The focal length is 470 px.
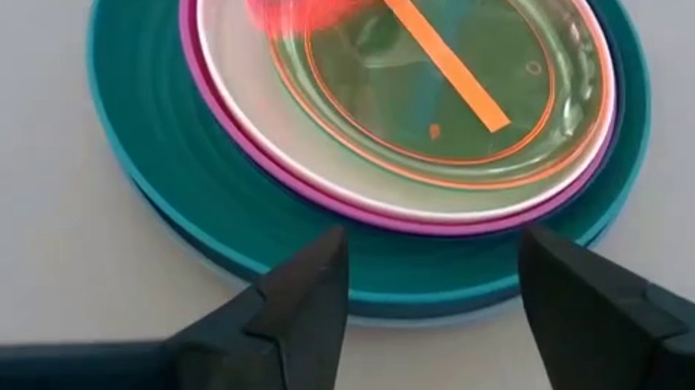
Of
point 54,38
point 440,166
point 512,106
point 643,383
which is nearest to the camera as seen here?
point 643,383

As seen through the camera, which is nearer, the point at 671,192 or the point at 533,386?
the point at 533,386

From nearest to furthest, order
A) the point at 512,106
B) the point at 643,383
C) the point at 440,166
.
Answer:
the point at 643,383
the point at 440,166
the point at 512,106

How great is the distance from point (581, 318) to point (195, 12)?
16.9 cm

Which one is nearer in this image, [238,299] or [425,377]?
[238,299]

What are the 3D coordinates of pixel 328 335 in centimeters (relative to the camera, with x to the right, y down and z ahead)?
(-0.3, 2.5, 8.5)

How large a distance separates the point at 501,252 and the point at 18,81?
0.731 ft

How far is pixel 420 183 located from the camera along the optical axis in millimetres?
167

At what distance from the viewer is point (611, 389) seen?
0.221 ft

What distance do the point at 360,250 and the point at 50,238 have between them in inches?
4.89

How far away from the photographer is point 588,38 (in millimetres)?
215

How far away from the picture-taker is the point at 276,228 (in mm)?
168

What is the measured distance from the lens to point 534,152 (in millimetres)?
185

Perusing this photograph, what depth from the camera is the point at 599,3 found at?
233 millimetres

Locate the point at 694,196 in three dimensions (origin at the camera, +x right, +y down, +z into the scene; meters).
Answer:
(0.184, 0.001, 0.234)

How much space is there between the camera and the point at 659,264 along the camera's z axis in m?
0.216

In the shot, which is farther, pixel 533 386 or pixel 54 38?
pixel 54 38

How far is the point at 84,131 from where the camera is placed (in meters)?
0.214

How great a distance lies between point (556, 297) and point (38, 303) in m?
0.183

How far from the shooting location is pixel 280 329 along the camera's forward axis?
0.063 m

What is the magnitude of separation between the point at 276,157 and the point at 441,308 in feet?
0.253

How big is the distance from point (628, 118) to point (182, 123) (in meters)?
0.191

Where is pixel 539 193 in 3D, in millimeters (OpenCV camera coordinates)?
(71, -1, 169)
